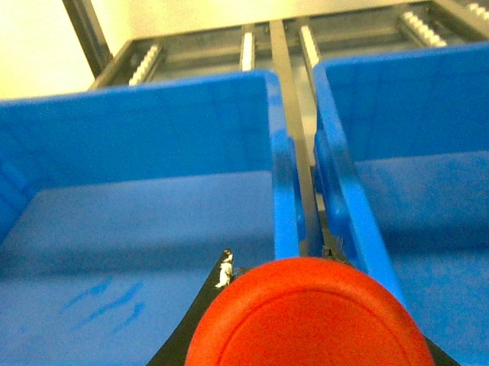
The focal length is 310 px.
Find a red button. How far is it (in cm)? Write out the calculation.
Position in the image: (298, 310)
Opposite edges: (207, 311), (406, 311)
Size in the image = 406 - 207 = 199 px
True size ≈ 4.2 cm
Distance from the camera = focal length × true size / size in the image = 310 × 4.2 / 199 = 6.5 cm
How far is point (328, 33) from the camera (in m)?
0.899
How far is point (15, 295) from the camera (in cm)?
37.9
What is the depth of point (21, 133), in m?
0.412
